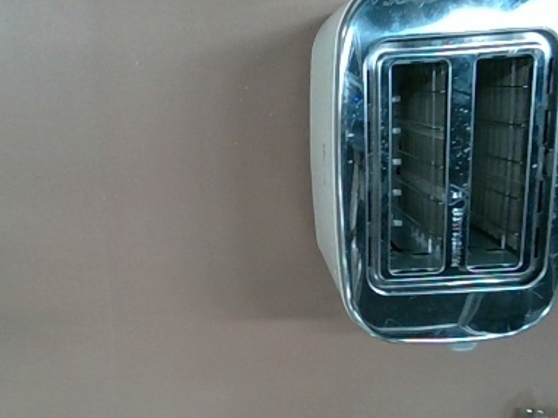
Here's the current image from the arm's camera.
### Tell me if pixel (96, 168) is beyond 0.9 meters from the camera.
no

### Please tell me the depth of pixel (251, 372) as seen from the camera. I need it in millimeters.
599

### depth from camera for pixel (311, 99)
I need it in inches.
20.7

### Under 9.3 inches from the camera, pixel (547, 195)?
no

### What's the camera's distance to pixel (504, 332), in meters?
0.405

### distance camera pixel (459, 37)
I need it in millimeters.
361

